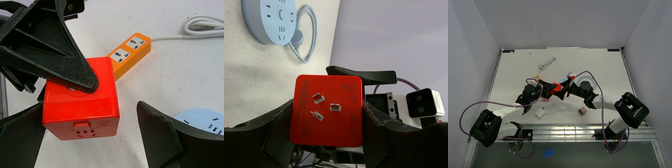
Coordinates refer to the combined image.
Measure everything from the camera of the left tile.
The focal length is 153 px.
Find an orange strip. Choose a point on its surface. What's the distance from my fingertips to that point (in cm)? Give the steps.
Where the fingertips would meet: pixel (92, 104), depth ≈ 14.9 cm
Orange strip: pixel (130, 50), depth ≈ 33.8 cm
Ahead = object depth - fingertip depth = 33.8 - 14.9 = 18.9 cm
Right of the fingertips ≈ 7.5 cm
Down from the fingertips ≈ -9.9 cm
Straight-line distance = √(ahead² + right² + down²) = √(18.9² + 7.5² + (-9.9)²) = 22.6 cm
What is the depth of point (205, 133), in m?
0.075
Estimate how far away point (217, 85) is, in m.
0.278
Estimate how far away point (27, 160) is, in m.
0.105
